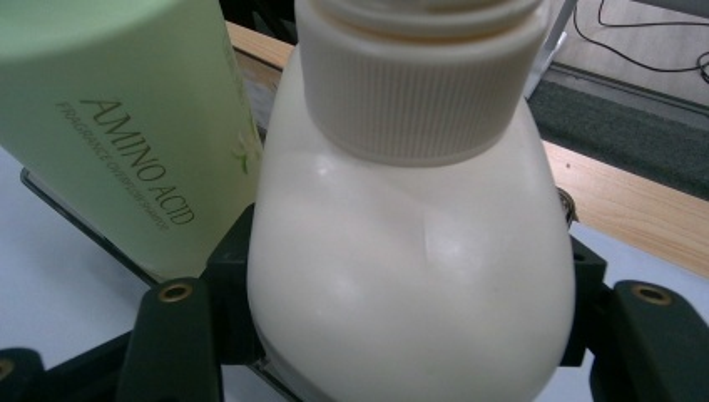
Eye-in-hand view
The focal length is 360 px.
Prompt: Would you say the spot at pixel (663,231) is behind the spot at pixel (56,51), depth-wise, from the camera's view?
[A] No
[B] Yes
Response: B

Prompt: Would you say the spot at pixel (303,354) is behind the spot at pixel (691,82), depth-wise, from the camera's view?
[A] No
[B] Yes
Response: A

Prompt: Would you say the spot at pixel (153,32) is behind the spot at pixel (586,223), depth-wise, from the camera's view?
[A] Yes
[B] No
Response: B

Prompt: Say the depth of the spot at pixel (117,74).
[A] 13 centimetres
[B] 9 centimetres
Response: B

